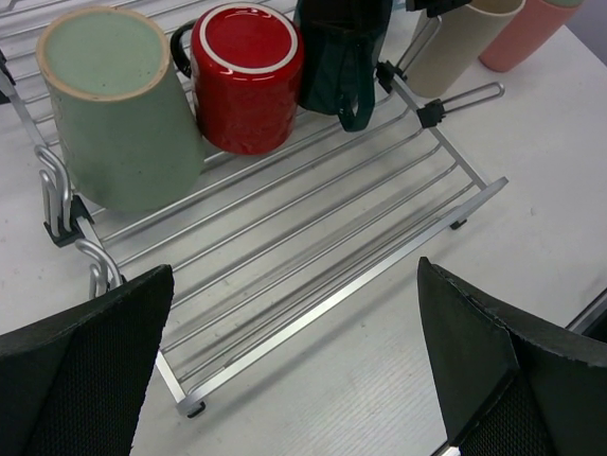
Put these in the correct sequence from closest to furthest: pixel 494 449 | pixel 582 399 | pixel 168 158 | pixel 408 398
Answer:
pixel 582 399 < pixel 494 449 < pixel 168 158 < pixel 408 398

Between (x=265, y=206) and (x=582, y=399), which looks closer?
(x=582, y=399)

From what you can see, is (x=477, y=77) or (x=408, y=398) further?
(x=477, y=77)

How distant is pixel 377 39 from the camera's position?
304 mm

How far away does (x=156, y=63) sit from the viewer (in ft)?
0.809

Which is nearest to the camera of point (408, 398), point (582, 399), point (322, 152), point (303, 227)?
point (582, 399)

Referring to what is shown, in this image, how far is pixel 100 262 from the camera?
0.781 ft

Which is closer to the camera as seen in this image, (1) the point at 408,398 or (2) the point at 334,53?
(2) the point at 334,53

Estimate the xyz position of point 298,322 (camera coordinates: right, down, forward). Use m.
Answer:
(-0.003, 0.059, 0.256)

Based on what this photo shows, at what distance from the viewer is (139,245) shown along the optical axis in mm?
356

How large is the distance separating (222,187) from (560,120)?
42.5 centimetres

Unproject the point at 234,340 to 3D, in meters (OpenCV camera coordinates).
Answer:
(-0.056, 0.092, 0.340)

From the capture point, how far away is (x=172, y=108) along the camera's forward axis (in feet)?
0.888

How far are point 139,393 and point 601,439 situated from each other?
11.1 centimetres

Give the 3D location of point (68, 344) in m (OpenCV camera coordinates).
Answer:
(-0.049, 0.024, 0.087)

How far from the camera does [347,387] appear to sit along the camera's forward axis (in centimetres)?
34.0

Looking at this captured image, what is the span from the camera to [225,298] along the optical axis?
0.351 metres

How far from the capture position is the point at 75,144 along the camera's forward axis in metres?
0.265

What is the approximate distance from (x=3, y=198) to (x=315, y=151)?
279 millimetres

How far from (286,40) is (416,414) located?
313 millimetres

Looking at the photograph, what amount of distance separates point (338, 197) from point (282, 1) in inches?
10.46

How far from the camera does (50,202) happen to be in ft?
0.866

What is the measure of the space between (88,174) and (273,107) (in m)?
0.139
